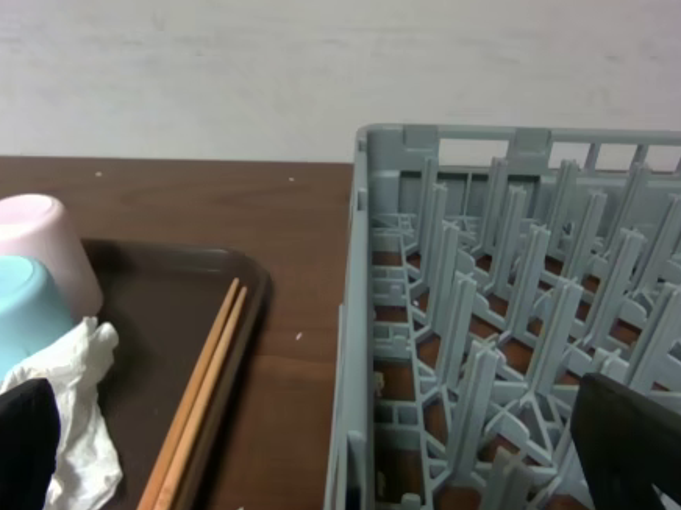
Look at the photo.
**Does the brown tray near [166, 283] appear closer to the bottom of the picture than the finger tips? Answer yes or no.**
No

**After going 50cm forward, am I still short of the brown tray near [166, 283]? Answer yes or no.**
No

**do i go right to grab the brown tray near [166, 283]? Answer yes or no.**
No

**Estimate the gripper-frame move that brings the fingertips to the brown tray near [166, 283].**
Left 12.0cm, down 13.0cm and forward 27.7cm

